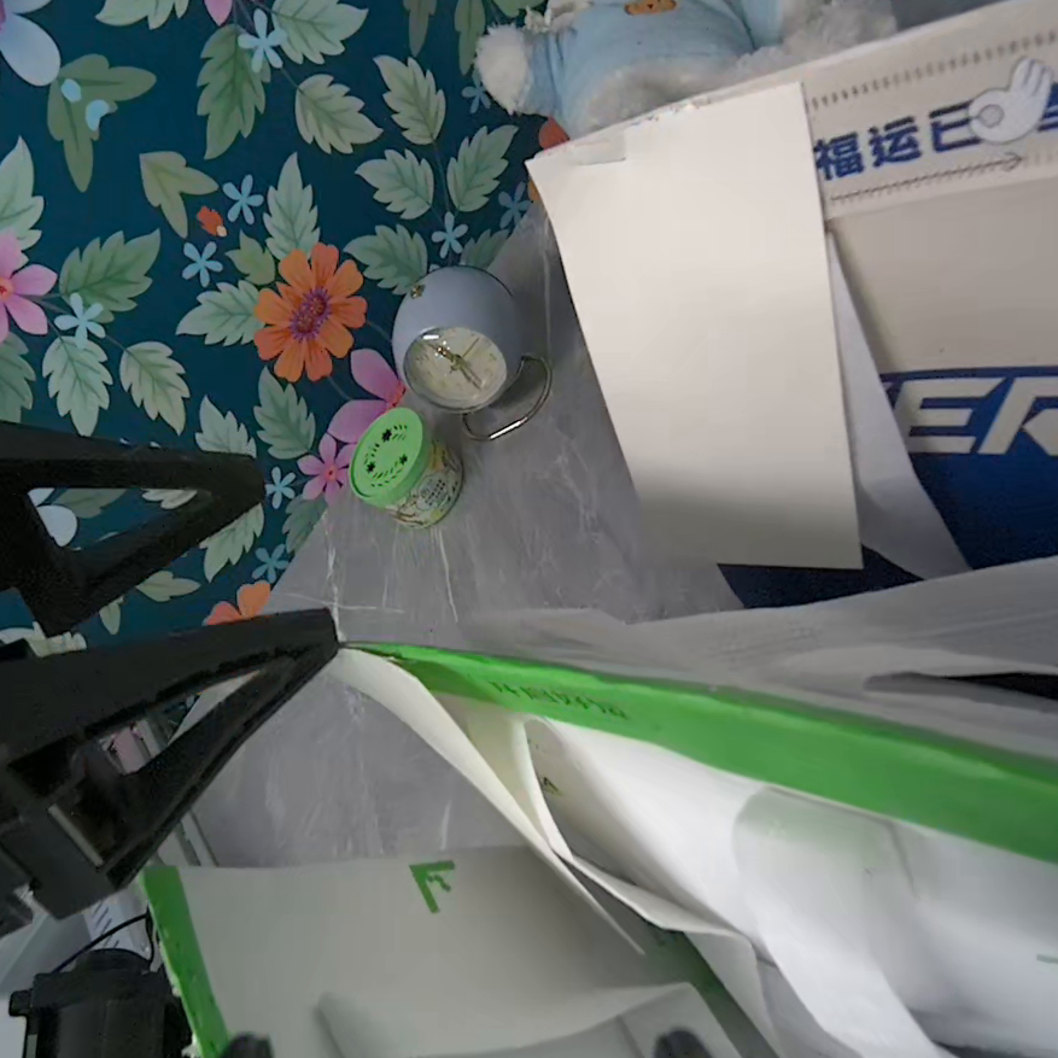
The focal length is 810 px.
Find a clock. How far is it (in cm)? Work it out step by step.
Pixel: (467, 366)
Edge pixels: (413, 289), (531, 416)
Size in pixels = √((531 - 413)² + (416 - 289)²) = 173 px
Physical size ≈ 11.3 cm
Distance from the camera = focal length · physical size / size in pixels = 810 · 11.3 / 173 = 52.9 cm
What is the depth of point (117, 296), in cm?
57.7
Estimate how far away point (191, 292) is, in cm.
60.0
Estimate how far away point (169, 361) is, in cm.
61.7
